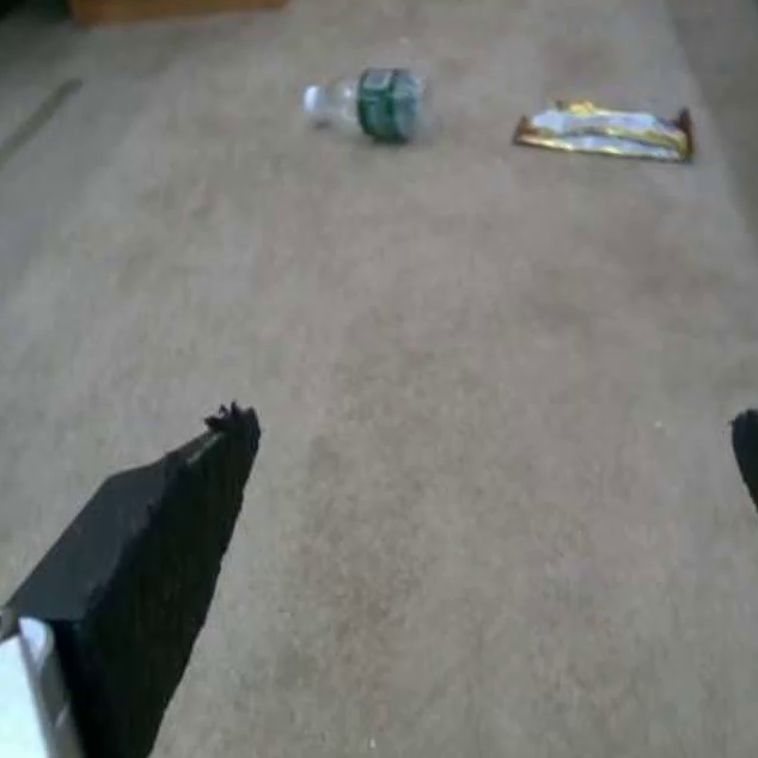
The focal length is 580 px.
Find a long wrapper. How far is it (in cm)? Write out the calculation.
Location: (574, 127)
Edges: (518, 123), (691, 136)
Size in the image = √((691 − 518)² + (136 − 123)²) = 173 px
True size ≈ 20.0 cm
Depth = focal length × true size / size in the image = 580 × 20.0 / 173 = 67.1 cm
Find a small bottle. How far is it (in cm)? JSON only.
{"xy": [383, 103], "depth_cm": 68.4}
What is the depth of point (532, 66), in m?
0.82
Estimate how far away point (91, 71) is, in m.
0.96
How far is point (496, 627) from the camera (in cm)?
36.2
